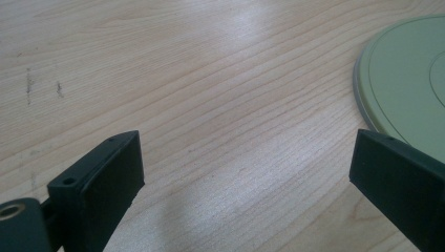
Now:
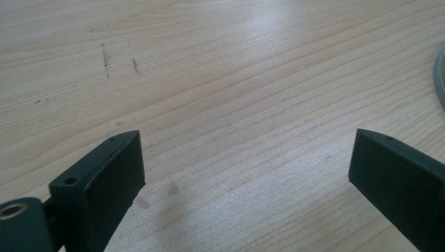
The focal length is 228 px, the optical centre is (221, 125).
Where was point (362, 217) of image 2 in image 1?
[269, 230]
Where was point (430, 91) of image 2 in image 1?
[348, 93]
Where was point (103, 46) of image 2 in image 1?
[28, 71]
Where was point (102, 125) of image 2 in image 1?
[15, 155]
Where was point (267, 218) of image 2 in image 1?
[172, 240]
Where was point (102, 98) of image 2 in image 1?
[20, 126]
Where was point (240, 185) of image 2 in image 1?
[150, 207]
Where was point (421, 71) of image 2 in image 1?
[341, 73]
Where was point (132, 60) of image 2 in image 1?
[57, 83]
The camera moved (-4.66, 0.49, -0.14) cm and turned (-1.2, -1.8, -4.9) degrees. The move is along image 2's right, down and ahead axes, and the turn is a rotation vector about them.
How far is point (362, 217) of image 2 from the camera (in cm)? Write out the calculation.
Match in image 1: (269, 230)
Lens distortion: small
Corrected for the turn = (269, 230) rotated by (1.2, 1.8, 4.9) degrees = (267, 229)
Shift in x = 267 - 362 = -95 px
Pixels from centre = 267 - 221 = 46 px
Depth = (focal length * move right - pixels from centre * move ahead) / shift = (228 * (-4.66) - 46 * (-0.14)) / (-95) = (-1062.48 - (-6.44)) / (-95) = -1056.04 / (-95) = 11.1 cm
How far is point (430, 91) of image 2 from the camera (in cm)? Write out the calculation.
Match in image 1: (348, 93)
Lens distortion: small
Corrected for the turn = (348, 93) rotated by (1.2, 1.8, 4.9) degrees = (360, 99)
Shift in x = 360 - 430 = -70 px
Pixels from centre = 360 - 221 = 139 px
Depth = (focal length * move right - pixels from centre * move ahead) / shift = (228 * (-4.66) - 139 * (-0.14)) / (-70) = (-1062.48 - (-19.46)) / (-70) = -1043.02 / (-70) = 14.9 cm
